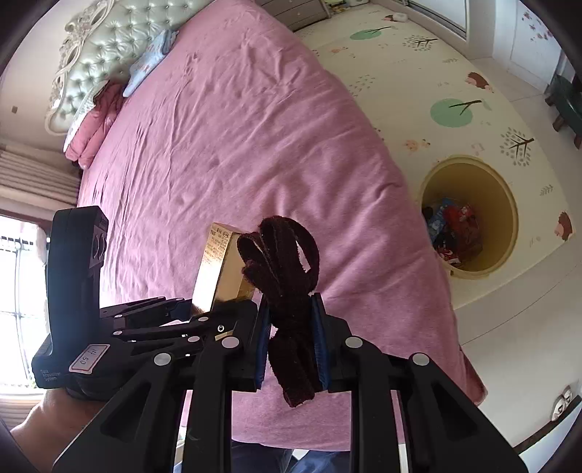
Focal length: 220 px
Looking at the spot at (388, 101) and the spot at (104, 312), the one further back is the spot at (388, 101).
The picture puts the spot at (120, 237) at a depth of 53.9 cm.
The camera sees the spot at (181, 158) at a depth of 41.9 cm.
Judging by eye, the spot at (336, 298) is 22.7 cm from the camera.
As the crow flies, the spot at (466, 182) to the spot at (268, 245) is 63.5 cm.
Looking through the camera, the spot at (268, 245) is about 11.5 cm away.
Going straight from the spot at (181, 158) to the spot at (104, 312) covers 38.2 cm.
